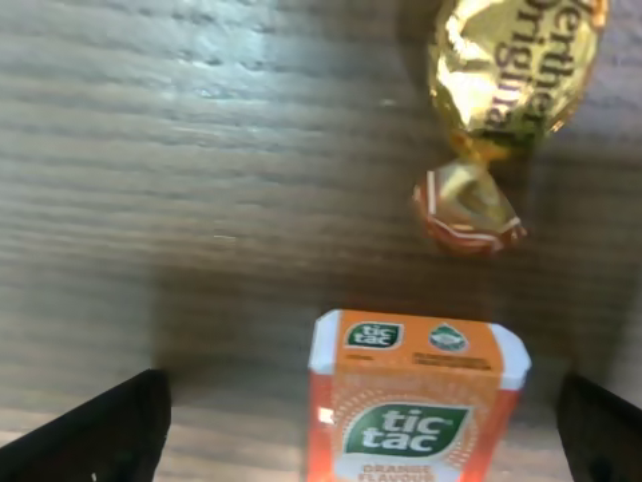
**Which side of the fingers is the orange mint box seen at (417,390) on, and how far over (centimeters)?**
Right by 1.2 cm

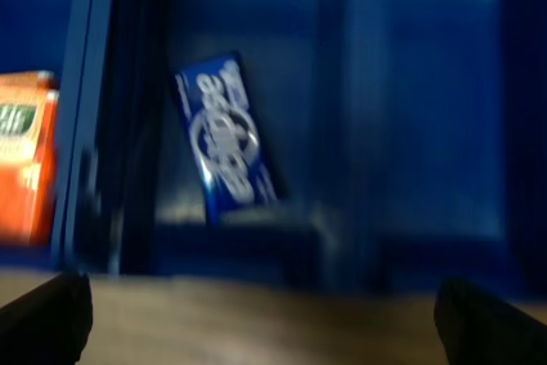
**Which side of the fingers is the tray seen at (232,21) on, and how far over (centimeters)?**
Left by 2.3 cm

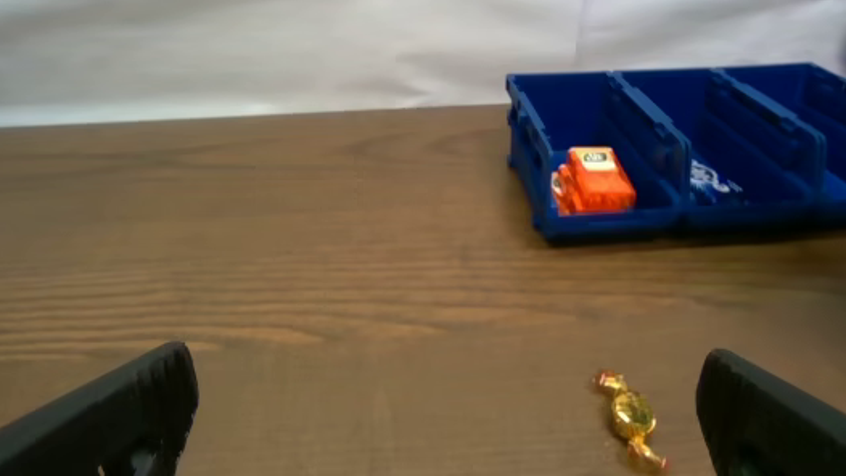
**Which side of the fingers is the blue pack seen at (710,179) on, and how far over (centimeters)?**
Right by 20.5 cm

